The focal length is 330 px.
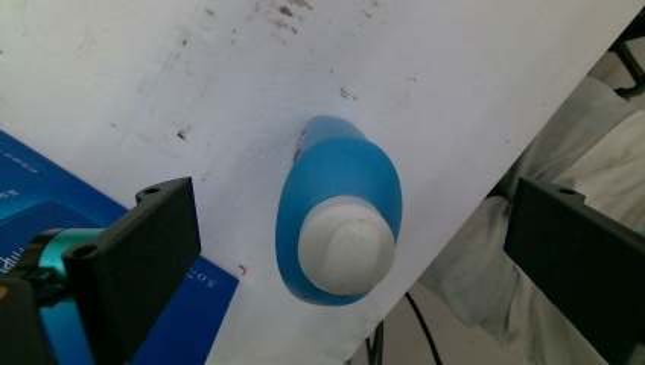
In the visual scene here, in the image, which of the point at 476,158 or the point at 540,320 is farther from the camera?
the point at 540,320

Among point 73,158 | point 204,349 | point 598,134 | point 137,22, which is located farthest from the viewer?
point 598,134

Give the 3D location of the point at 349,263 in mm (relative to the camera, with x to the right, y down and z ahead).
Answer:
(8, 25, 103)

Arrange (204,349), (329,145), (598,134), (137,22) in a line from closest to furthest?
1. (329,145)
2. (204,349)
3. (137,22)
4. (598,134)

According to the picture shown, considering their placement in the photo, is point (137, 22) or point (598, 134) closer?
point (137, 22)

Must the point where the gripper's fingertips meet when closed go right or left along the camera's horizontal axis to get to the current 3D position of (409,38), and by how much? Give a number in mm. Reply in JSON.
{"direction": "right", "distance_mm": 63}

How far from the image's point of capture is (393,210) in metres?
0.13

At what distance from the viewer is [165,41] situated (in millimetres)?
268

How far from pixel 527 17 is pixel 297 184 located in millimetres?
268

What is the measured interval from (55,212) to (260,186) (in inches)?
5.98

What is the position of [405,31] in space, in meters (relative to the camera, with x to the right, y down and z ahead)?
(0.068, -0.125, 0.272)

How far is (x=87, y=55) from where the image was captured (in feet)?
0.88

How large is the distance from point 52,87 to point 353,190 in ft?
0.96

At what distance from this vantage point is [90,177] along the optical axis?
29.1 cm

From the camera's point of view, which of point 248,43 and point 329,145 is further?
point 248,43

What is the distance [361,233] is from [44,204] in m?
0.25

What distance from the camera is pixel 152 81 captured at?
0.28 m

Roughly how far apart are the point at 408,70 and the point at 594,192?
29.7 cm

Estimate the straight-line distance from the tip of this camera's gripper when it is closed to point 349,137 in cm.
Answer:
3.3

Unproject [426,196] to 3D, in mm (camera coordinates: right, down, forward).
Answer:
(96, 13, 305)

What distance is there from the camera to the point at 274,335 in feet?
1.09

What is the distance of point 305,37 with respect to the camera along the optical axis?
27.1 cm

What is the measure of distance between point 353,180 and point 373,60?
0.18 metres

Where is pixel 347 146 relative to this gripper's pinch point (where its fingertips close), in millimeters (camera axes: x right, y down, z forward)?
(0, -16, 22)

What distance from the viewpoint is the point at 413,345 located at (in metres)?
1.06

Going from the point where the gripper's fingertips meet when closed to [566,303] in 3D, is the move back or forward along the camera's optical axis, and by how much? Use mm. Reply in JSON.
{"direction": "back", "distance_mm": 29}

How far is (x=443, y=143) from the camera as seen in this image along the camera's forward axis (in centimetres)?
29.4
